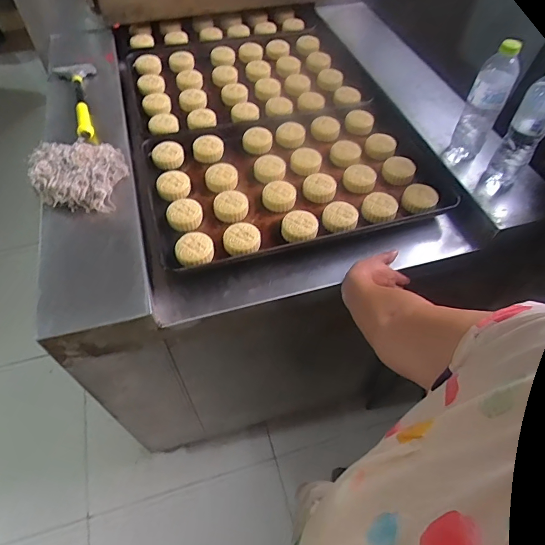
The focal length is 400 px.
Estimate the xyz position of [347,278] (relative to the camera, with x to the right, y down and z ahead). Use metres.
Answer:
(0.134, 0.010, 0.719)

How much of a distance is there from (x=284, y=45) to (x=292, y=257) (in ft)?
2.516

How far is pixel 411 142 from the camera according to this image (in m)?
0.931

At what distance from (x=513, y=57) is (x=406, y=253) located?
1.359 ft

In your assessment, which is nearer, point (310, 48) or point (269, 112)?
point (269, 112)

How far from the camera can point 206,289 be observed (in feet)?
2.377

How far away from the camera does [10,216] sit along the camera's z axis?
76.81 inches

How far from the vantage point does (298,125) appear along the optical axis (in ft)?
3.194

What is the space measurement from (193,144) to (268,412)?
86.2 cm

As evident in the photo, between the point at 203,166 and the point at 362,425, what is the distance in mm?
1057

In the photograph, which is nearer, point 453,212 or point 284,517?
point 453,212

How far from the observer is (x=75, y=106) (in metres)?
0.911

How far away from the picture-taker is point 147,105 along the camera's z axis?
98.7 cm

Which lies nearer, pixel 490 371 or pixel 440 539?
pixel 440 539

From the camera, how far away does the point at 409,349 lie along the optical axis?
0.421 meters

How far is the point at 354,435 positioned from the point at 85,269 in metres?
1.108

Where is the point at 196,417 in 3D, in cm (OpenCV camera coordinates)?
(-20.9, 39.7, 109.8)

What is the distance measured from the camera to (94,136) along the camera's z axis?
0.886 metres

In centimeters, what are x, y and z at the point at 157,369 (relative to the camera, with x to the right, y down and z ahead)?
(-23.1, 19.4, 80.5)

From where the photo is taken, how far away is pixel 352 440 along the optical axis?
139.5 centimetres

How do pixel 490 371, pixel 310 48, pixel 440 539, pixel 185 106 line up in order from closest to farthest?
pixel 440 539 < pixel 490 371 < pixel 185 106 < pixel 310 48

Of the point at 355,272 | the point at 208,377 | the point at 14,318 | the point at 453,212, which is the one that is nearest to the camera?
the point at 355,272

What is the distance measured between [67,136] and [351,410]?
124.1cm
